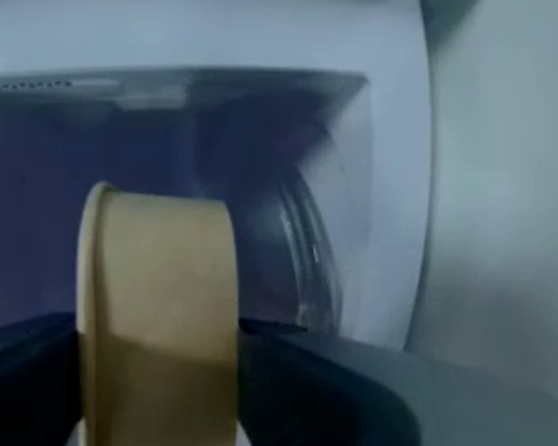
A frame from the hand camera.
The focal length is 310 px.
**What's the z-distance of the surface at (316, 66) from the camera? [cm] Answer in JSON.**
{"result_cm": 9.8}

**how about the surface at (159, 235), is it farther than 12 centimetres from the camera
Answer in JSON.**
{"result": false}

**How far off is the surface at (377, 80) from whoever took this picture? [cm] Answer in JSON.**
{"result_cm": 11.0}

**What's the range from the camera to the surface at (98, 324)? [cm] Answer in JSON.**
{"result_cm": 7.4}

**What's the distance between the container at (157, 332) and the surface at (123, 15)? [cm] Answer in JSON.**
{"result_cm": 9.5}

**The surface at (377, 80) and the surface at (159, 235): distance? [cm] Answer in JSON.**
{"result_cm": 9.4}

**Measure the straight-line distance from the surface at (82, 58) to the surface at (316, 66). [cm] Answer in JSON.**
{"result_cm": 7.6}

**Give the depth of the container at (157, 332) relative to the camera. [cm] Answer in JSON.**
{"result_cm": 8.1}

